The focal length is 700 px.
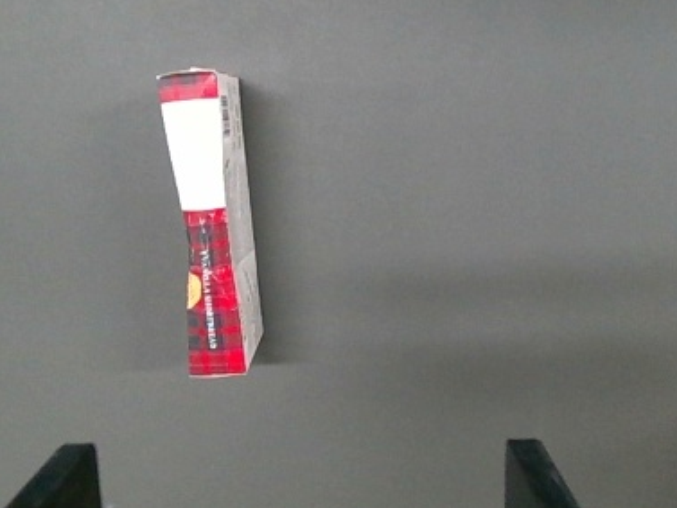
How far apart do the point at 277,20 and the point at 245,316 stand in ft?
0.717

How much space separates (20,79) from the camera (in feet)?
1.702

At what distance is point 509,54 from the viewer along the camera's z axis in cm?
51.2

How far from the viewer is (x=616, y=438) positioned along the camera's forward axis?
0.580 metres

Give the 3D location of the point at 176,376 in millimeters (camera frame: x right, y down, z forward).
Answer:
(-132, 99, 575)

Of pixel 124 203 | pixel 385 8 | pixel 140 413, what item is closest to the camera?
pixel 385 8

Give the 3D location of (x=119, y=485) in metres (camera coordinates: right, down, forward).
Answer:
(-0.186, 0.196, 0.601)

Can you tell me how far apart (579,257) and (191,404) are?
333mm

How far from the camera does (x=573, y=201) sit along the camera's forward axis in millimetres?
535

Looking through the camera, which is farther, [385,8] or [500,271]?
[500,271]

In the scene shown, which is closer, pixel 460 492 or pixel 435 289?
pixel 435 289

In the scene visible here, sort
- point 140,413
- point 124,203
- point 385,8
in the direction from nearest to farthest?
point 385,8
point 124,203
point 140,413

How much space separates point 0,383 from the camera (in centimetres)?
57.4

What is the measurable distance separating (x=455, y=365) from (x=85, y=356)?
0.982 feet

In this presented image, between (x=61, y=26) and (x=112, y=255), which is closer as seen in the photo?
(x=61, y=26)

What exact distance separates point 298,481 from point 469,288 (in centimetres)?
21.7

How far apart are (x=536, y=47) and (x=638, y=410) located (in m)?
0.306

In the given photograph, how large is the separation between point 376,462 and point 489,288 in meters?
0.174

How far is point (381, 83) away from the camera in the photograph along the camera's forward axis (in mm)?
518

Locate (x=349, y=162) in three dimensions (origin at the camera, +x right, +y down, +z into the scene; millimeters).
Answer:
(8, -71, 531)

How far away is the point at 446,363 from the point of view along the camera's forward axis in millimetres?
566

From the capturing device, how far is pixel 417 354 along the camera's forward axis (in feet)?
1.853

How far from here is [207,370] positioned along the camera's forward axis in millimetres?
492
